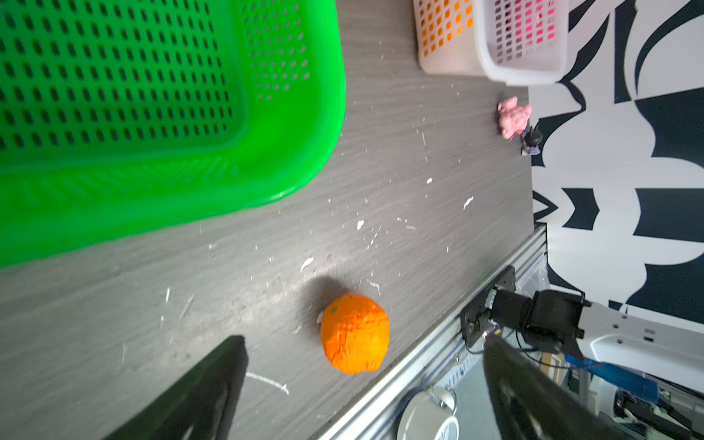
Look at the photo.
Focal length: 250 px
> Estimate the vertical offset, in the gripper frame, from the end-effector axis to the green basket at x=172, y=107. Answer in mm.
up 71 millimetres
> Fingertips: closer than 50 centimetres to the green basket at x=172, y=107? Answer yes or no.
yes
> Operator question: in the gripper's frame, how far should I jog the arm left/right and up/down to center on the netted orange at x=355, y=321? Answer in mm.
left 2 millimetres; down 100 millimetres
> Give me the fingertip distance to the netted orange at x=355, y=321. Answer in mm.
140 millimetres
